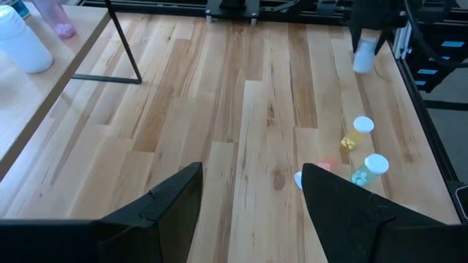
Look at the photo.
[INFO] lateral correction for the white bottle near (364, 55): right
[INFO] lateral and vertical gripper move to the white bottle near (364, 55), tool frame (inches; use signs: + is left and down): [-9.3, -1.6]
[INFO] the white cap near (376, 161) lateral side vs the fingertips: right
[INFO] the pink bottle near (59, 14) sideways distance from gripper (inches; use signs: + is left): 8.8
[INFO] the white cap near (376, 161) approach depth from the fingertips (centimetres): 17.8
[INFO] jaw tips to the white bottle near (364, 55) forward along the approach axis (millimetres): 378
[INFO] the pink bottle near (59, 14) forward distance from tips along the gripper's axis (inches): 8.5
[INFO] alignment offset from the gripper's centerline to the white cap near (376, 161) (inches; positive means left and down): [-6.7, 3.3]
